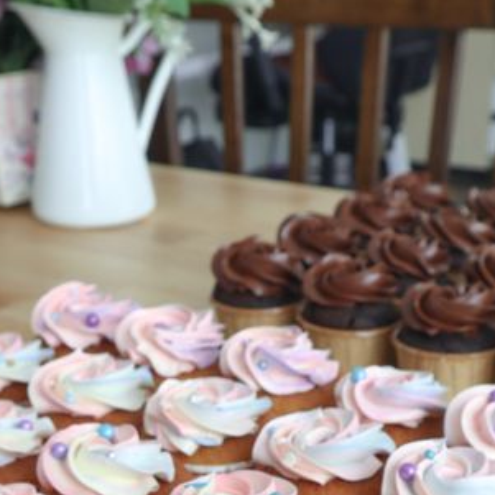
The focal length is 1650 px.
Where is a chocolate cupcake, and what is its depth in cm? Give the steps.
Location: (351, 309)
Edge pixels: (328, 255), (372, 362)
Size in the image = √((372 - 328)² + (362 - 255)²) = 116 px
Real size ≈ 6.3 cm
Depth = focal length × real size / size in the image = 1650 × 6.3 / 116 = 89.6 cm
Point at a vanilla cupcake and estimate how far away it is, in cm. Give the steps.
Location: (106, 474)
Edge pixels: (38, 457), (168, 492)
Size in the image = √((168 - 38)² + (492 - 457)²) = 135 px
Real size ≈ 5.8 cm
Depth = focal length × real size / size in the image = 1650 × 5.8 / 135 = 70.9 cm
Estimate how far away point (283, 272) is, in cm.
93.5
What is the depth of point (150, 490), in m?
0.719
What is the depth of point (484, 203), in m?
1.063
